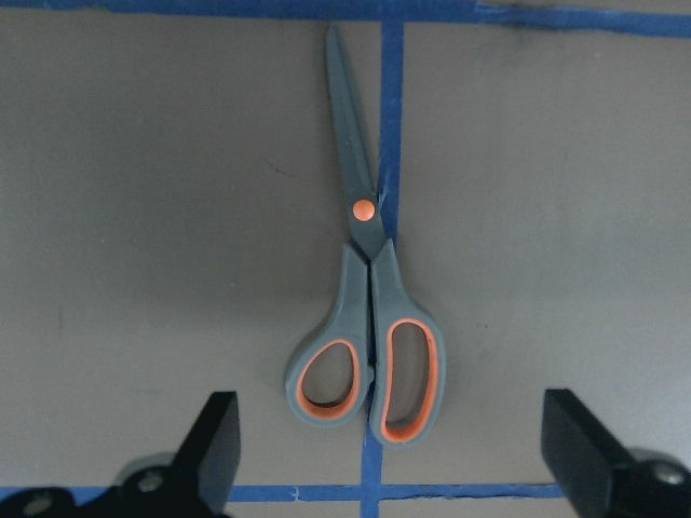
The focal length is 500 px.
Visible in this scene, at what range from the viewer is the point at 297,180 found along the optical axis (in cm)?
23.3

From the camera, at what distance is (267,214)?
0.23 m

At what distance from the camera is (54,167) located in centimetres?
22.4

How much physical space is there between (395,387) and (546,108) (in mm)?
153

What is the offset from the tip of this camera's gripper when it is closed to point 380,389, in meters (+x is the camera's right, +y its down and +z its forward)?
(0.003, 0.005, 0.081)

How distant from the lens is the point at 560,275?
247 mm

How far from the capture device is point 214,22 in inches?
8.61

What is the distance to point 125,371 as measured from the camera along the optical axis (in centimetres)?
24.3

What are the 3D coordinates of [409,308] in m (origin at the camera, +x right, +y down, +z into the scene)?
(0.028, 0.024, 0.237)

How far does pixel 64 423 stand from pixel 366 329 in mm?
156

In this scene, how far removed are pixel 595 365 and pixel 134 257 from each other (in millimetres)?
235

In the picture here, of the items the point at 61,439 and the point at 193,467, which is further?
the point at 61,439

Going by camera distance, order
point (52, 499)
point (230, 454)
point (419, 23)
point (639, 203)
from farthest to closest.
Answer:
point (639, 203) > point (419, 23) > point (230, 454) > point (52, 499)

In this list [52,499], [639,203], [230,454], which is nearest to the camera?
[52,499]

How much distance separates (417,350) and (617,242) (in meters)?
0.11

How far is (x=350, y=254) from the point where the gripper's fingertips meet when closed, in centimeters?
9.7

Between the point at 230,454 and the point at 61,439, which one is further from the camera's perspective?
the point at 61,439

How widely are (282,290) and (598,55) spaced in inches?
7.25

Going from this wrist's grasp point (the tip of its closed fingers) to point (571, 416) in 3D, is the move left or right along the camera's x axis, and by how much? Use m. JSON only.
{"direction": "right", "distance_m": 0.046}

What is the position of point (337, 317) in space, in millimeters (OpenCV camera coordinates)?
(-6, 28, 236)

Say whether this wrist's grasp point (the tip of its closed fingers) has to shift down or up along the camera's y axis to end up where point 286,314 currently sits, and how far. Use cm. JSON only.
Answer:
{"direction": "up", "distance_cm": 3.1}

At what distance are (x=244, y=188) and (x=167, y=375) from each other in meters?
0.10

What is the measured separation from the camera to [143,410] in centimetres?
24.6

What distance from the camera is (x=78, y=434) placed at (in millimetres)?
246

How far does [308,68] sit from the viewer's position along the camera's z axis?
0.735 feet

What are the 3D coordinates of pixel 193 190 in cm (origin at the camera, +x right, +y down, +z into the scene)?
(-7.2, -3.1, 23.1)

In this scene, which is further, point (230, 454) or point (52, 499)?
point (230, 454)
